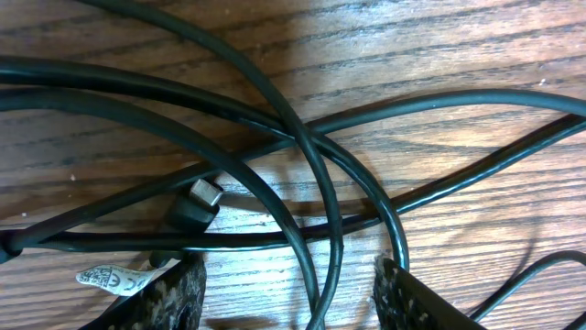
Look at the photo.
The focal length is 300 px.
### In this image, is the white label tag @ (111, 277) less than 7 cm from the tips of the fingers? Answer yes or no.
yes

